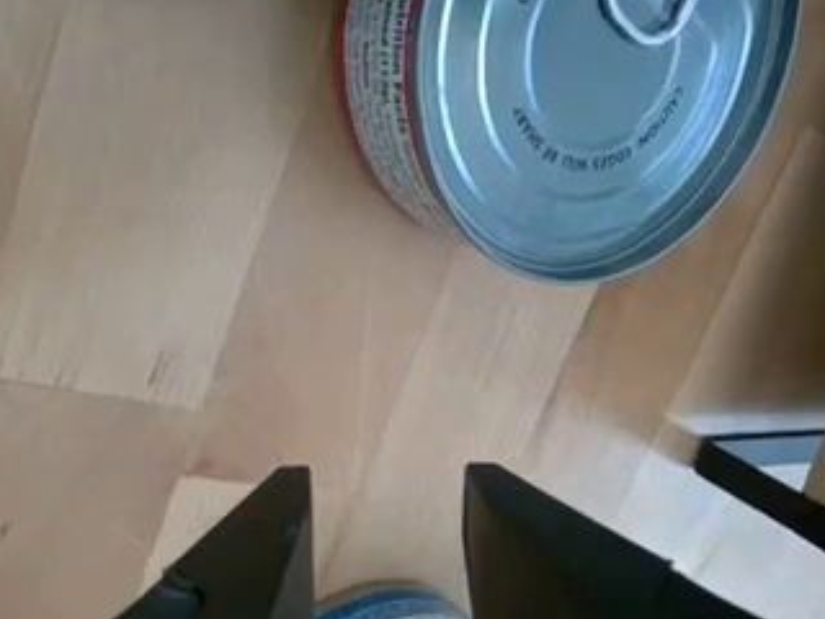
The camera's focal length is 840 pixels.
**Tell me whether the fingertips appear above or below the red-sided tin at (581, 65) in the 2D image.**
Below

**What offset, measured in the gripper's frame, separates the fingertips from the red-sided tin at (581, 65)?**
Right: 39 millimetres; up: 53 millimetres; forward: 64 millimetres

